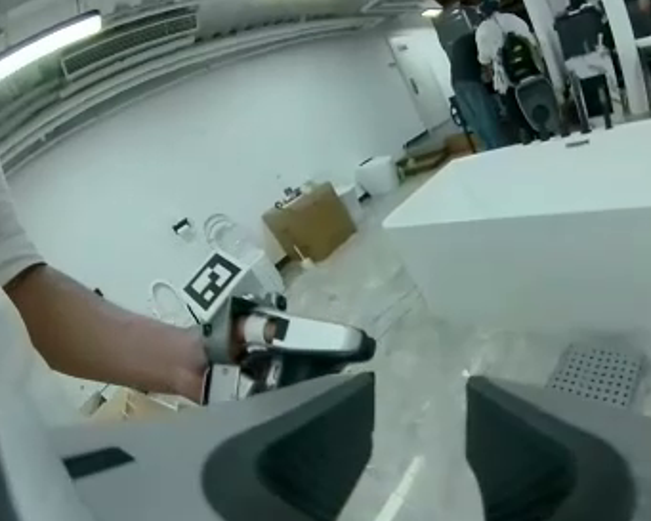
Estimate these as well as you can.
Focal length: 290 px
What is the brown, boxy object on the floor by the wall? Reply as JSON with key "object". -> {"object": "cardboard box"}
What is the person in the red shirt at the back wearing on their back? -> The shirt is white, not red; a backpack.
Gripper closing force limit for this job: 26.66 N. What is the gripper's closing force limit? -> The gripper's closing force limit is 26.66 N.
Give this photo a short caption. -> A tilted view of a room shows a person's arm reaching in with a device in hand, above a gripper's dark jaws.
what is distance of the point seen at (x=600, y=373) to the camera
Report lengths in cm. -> 63 cm
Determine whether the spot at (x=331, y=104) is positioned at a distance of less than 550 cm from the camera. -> yes
